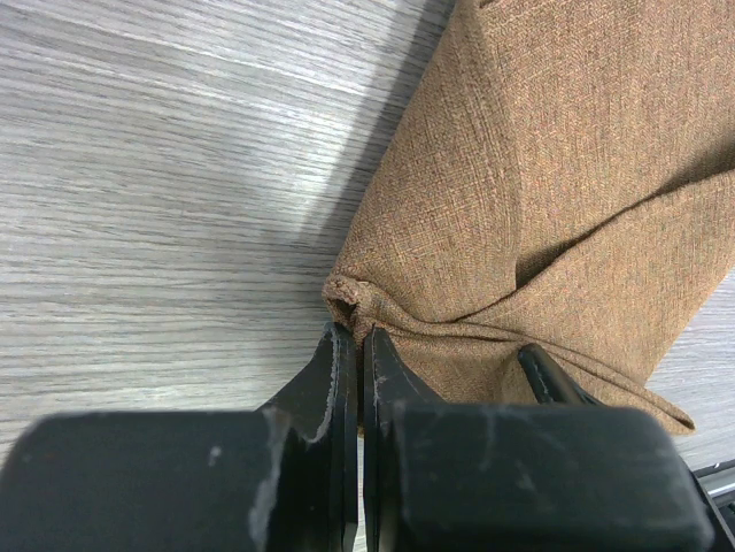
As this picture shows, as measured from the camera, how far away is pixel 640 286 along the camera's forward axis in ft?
0.747

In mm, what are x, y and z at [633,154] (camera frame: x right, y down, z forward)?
(116, -54, 196)

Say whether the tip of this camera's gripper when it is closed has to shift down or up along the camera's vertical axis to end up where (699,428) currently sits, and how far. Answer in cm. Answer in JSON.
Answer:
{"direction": "down", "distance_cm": 10.7}

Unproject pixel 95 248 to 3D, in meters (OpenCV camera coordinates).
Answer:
(-0.075, -0.008, 0.123)

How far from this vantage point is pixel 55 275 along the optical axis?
12.1 centimetres

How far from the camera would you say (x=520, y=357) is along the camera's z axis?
0.608ft

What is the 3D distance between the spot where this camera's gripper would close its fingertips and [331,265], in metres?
0.026

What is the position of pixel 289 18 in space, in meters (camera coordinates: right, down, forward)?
(-0.021, -0.069, 0.120)

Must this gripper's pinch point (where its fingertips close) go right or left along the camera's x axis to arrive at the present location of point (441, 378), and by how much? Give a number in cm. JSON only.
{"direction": "right", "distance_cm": 3.1}

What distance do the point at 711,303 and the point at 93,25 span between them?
1.141 feet

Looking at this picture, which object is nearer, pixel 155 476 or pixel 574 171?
pixel 155 476

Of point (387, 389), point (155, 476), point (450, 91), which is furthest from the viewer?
point (450, 91)

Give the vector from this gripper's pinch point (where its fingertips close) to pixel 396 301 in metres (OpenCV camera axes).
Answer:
(0.013, -0.010, 0.004)

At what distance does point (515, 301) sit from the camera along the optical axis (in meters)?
0.185

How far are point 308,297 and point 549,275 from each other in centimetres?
10.6

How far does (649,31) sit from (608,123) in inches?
1.40

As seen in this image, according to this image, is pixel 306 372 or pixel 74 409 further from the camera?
pixel 74 409

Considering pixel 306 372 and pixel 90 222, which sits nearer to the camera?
pixel 306 372

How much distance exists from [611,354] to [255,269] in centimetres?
19.7

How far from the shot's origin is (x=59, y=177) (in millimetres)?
112

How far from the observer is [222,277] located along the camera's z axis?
0.464ft

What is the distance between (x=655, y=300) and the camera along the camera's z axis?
236mm

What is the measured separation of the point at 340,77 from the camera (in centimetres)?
13.2

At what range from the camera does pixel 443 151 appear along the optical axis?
5.35 inches

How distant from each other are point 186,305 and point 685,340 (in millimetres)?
309

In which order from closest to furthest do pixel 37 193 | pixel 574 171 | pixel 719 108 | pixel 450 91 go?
pixel 37 193 → pixel 450 91 → pixel 574 171 → pixel 719 108

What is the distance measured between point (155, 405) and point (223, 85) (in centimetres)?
10.3
